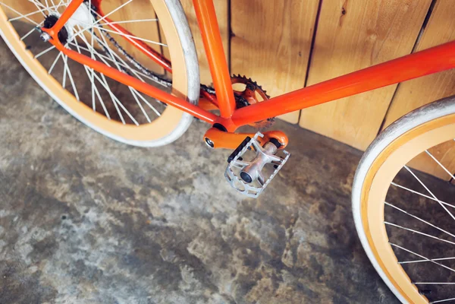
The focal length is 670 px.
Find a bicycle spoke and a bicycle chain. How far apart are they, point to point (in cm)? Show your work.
Bicycle spoke: at (95, 88), depth ~ 169.7 cm
Bicycle chain: at (155, 76), depth ~ 154.9 cm
Offset across the image ~ 17.1 cm
Depth offset = 169.7 - 154.9 = 14.8 cm
Straight-line distance = sqrt(offset across the image**2 + depth offset**2) = sqrt(17.1**2 + 14.8**2) = 22.6 cm
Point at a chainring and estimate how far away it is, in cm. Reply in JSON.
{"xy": [251, 98], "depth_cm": 149.0}
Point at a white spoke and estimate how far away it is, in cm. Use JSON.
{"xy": [109, 90], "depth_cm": 166.5}
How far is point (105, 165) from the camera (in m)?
1.713
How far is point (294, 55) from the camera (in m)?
1.560
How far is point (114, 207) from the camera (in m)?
1.636
